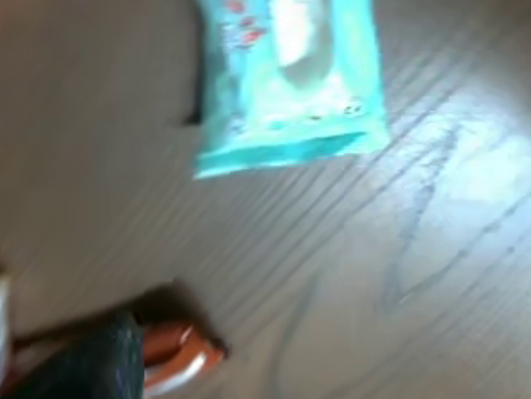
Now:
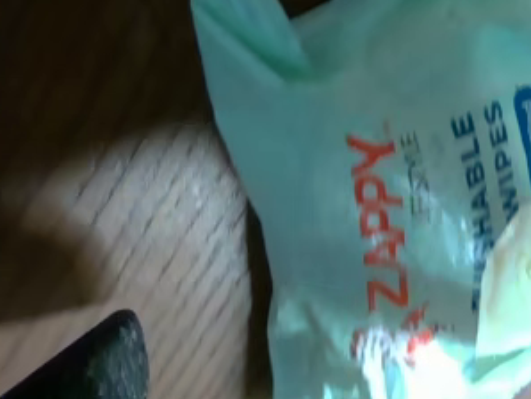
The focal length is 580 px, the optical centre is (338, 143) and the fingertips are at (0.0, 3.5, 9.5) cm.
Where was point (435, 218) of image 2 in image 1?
out of view
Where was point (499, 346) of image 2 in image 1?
[293, 55]
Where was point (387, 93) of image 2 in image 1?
out of view
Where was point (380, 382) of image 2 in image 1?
[233, 58]
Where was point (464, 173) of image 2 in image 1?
out of view
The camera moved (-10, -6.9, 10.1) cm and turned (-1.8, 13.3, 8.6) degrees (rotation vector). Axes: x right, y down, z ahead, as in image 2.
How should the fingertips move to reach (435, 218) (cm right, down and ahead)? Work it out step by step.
Match in image 1: out of view, so can't triangulate
Estimated depth ≈ 8.6 cm
Right of the camera = (x - centre x) × depth / focal length = (435 - 338) × 8.6 / 580 = 1.4 cm
Down from the camera = (y - centre y) × depth / focal length = (218 - 143) × 8.6 / 580 = 1.1 cm
From the fingertips = (right, down, depth) - fingertips = (1.4, 1.1, 8.6) - (0.0, 3.5, 9.5) = (1.4, -2.4, -0.9) cm
Between the fingers? no
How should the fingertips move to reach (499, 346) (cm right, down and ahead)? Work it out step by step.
Match in image 1: (293, 55)
Lens distortion: small
Without the rotation = (293, 55) rotated by (1.8, -13.3, -8.6) degrees = (137, 50)
Disparity in x = 137 - 499 = -362 px
Pixels from centre = 137 - 338 = -201 px
Depth = (focal length × move right - pixels from centre × move ahead) / disparity = (580 × (-10) - (-201) × 10.1) / (-362) = (-5800 - (-2030.1)) / (-362) = -3769.9 / (-362) = 10.4 cm
Right of the camera = (x - centre x) × depth / focal length = (499 - 338) × 10.4 / 580 = 2.9 cm
Down from the camera = (y - centre y) × depth / focal length = (346 - 143) × 10.4 / 580 = 3.6 cm
From the fingertips = (right, down, depth) - fingertips = (2.9, 3.6, 10.4) - (0.0, 3.5, 9.5) = (2.9, 0.1, 0.9) cm
Between the fingers? maybe
